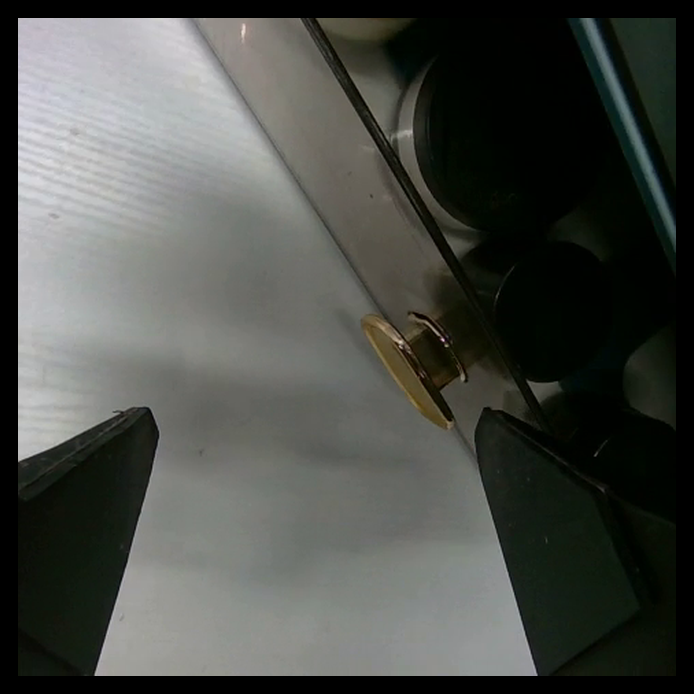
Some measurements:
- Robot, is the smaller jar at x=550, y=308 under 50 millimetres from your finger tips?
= no
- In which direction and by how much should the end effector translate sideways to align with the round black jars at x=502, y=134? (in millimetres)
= 54 right
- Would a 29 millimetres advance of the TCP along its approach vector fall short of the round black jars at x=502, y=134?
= yes
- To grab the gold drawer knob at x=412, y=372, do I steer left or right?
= right
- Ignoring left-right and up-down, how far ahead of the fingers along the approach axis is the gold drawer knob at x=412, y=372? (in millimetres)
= 24
